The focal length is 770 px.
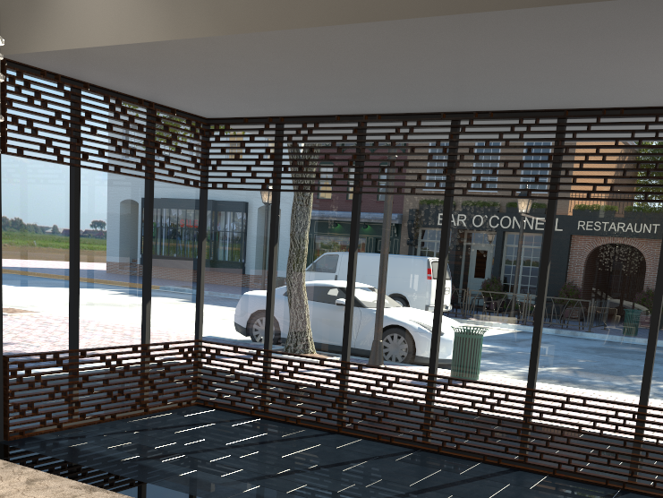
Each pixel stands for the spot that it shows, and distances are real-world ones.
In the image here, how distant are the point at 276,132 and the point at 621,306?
3.48m

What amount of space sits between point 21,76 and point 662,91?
176 inches

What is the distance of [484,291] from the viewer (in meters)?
6.33

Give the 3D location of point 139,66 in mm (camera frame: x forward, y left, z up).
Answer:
(5836, 1347, 1244)

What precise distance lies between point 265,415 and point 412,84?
135 inches

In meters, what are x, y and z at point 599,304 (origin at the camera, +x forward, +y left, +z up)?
(5.84, -2.04, -0.41)

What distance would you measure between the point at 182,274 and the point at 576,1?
489cm

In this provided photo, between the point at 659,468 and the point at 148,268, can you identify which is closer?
the point at 659,468

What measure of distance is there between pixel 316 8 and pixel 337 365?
342 cm

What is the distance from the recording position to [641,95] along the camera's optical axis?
5389mm

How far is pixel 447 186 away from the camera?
6521mm

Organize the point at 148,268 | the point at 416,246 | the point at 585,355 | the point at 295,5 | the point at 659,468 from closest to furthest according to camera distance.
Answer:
1. the point at 295,5
2. the point at 659,468
3. the point at 585,355
4. the point at 416,246
5. the point at 148,268

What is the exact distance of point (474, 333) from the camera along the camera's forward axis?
6.35 metres

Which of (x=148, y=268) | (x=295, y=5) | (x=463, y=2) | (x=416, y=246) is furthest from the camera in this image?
(x=148, y=268)

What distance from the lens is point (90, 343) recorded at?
22.0 feet

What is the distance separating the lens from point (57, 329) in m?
6.42

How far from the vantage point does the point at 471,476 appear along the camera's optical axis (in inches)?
226

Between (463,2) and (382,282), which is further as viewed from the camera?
(382,282)

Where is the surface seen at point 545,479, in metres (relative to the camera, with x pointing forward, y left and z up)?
(5.77, -1.67, -1.78)

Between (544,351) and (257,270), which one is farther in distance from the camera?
(257,270)

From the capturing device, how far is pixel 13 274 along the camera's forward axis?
6079mm

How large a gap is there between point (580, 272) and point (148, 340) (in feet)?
12.8

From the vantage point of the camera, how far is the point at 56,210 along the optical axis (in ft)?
21.1
